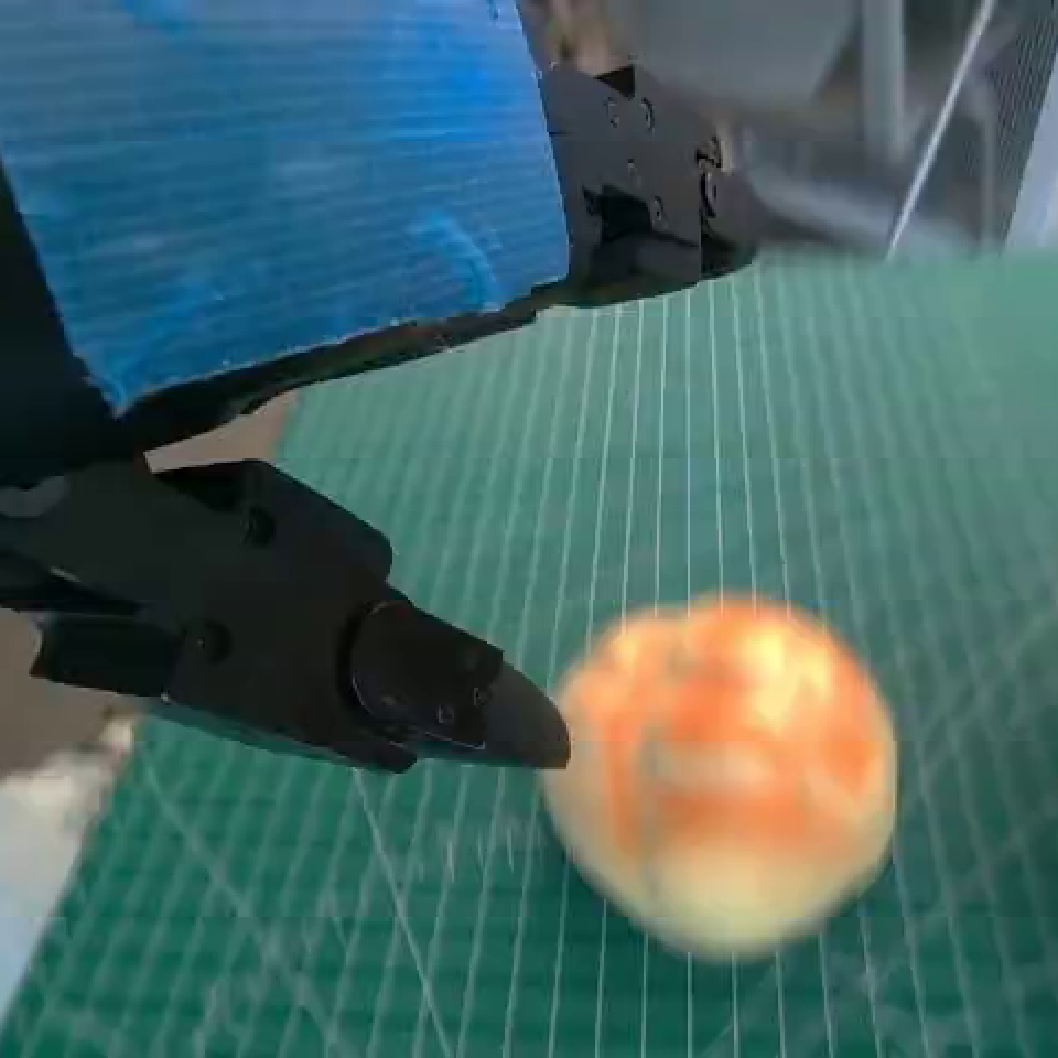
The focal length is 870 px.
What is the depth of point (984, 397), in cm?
30.9
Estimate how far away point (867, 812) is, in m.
0.171
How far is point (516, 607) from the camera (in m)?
0.264
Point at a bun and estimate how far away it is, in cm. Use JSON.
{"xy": [721, 768], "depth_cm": 16.8}
